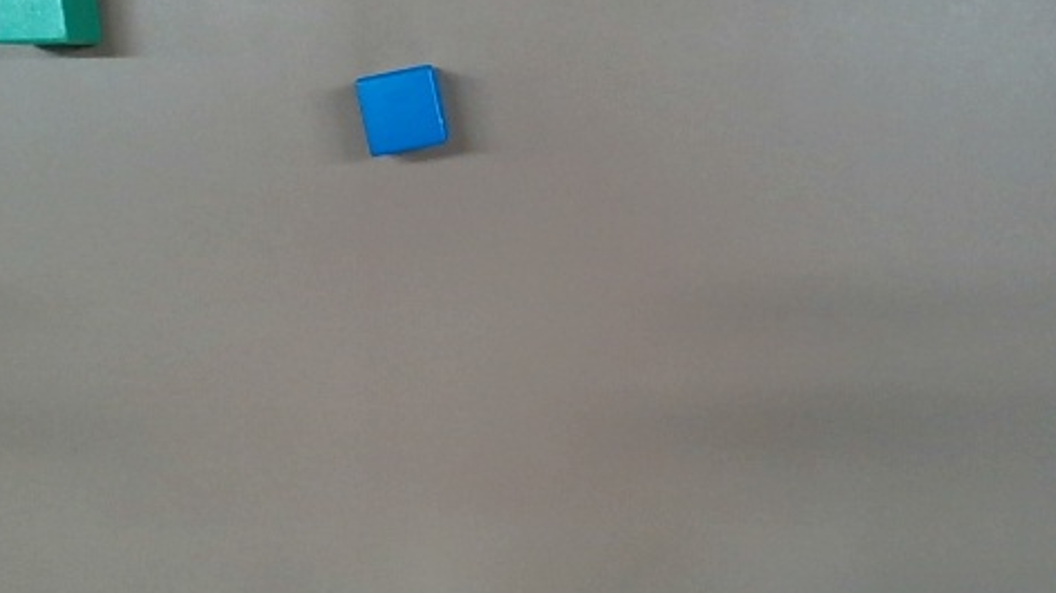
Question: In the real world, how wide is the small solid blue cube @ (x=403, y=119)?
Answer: ~5.2 centimetres.

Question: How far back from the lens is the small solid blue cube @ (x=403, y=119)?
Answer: ~55.0 centimetres.

